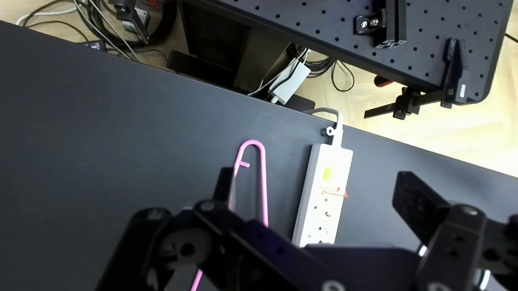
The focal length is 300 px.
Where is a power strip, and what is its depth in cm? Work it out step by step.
Position in the image: (324, 194)
Opposite edges: (305, 177), (346, 185)
Size in pixels = √((346 − 305)² + (185 − 177)²) = 42 px
Actual size ≈ 5.9 cm
Distance = focal length × actual size ÷ size in pixels = 300 × 5.9 ÷ 42 = 42.1 cm
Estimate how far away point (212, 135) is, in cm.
42.9
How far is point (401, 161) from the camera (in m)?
0.481
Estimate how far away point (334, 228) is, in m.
0.429
